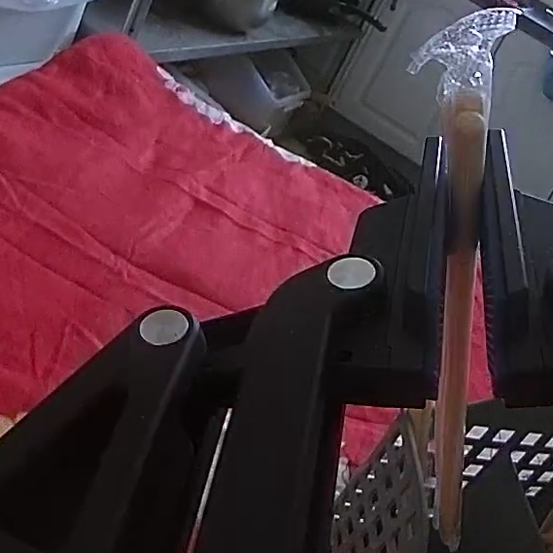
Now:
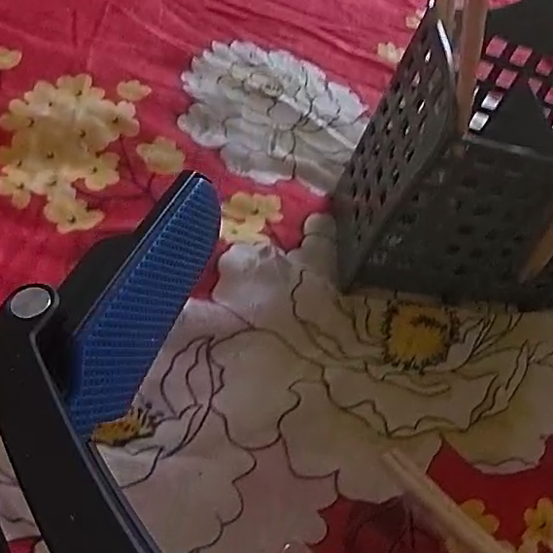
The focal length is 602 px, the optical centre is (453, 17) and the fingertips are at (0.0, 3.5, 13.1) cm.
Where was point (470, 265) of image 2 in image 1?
out of view
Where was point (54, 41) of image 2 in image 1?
[12, 369]
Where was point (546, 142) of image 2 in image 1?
[528, 530]
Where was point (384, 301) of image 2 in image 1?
out of view
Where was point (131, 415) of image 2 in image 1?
out of view
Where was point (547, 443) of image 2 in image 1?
out of view
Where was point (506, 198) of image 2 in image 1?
out of view
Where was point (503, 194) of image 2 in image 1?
out of view
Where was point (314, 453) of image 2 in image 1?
out of view
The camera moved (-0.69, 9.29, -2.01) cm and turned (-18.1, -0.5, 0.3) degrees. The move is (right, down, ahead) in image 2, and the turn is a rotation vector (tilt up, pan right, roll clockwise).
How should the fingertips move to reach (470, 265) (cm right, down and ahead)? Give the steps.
In image 1: out of view, so can't triangulate
Depth ≈ 26.5 cm
Right of the camera ≈ 0.8 cm
Down from the camera ≈ 11.6 cm
Offset = (right, down, depth) − fingertips = (0.8, 11.6, 26.5) − (0.0, 3.5, 13.1) = (0.8, 8.1, 13.4) cm
If I closed now, would that point be between the fingertips? no
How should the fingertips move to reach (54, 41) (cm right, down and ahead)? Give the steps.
In image 1: (12, 369)
Lens distortion: too large to triangulate
Depth ≈ 26.6 cm
Right of the camera ≈ -21.0 cm
Down from the camera ≈ 1.3 cm
Offset = (right, down, depth) − fingertips = (-21.0, 1.3, 26.6) − (0.0, 3.5, 13.1) = (-21.0, -2.2, 13.5) cm
If I closed now, would that point be between the fingertips? no
